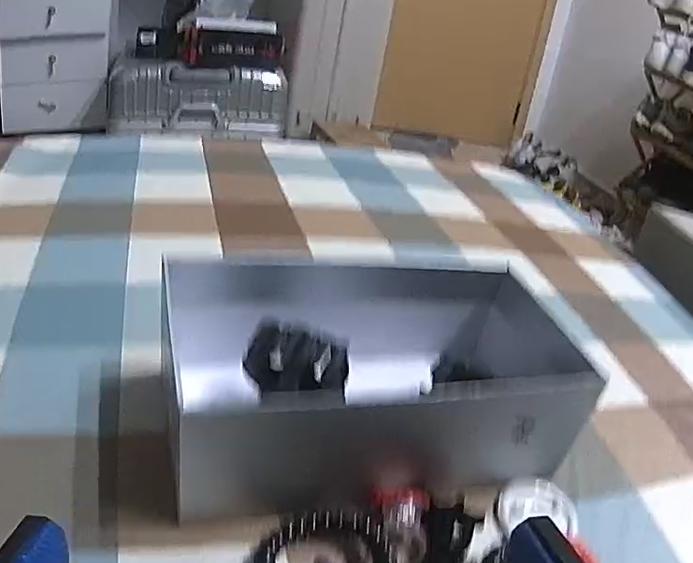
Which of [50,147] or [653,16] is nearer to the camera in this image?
[50,147]

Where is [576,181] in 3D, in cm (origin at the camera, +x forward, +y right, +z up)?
(207.5, 88.2, 40.2)

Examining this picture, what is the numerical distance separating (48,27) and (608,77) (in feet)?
6.470

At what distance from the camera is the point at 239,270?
0.252m

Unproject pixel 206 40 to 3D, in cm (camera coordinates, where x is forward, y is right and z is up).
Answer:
(133.5, -33.4, 61.7)

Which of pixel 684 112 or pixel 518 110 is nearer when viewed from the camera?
pixel 684 112

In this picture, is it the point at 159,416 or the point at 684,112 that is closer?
the point at 159,416

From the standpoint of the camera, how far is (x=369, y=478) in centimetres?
21.0

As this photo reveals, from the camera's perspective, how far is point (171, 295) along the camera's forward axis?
24.7cm

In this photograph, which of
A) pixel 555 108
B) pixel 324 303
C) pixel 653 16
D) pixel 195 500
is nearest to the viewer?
pixel 195 500

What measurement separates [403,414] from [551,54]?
2538mm

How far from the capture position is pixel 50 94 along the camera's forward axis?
1.469 meters

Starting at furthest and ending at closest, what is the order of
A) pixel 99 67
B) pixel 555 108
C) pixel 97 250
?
pixel 555 108 → pixel 99 67 → pixel 97 250

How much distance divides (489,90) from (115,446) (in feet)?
8.021

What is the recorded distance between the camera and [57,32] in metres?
1.377

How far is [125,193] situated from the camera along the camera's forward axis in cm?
43.8

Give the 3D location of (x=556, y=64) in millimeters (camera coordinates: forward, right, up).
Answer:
(2327, 942, 983)

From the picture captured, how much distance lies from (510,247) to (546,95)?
223.1 centimetres

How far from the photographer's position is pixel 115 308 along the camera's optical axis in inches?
11.97

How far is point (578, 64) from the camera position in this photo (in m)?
2.198

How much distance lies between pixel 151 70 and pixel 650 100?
143.0 centimetres

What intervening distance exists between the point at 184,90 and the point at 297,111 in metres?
0.402

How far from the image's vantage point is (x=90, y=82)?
4.892 ft
